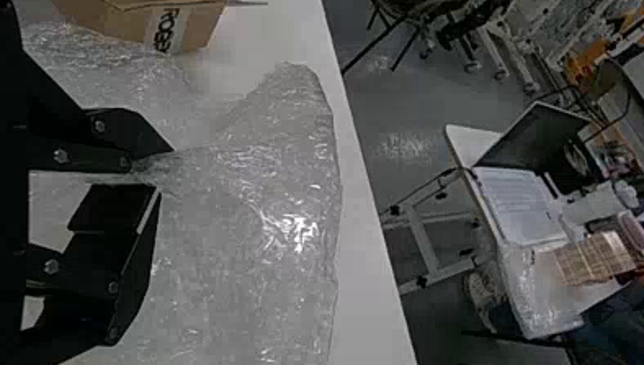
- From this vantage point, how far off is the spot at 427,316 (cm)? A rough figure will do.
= 165
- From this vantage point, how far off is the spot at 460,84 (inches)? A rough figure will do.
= 120
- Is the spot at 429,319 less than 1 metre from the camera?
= no
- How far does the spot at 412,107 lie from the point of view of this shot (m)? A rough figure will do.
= 2.49
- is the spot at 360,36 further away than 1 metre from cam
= yes
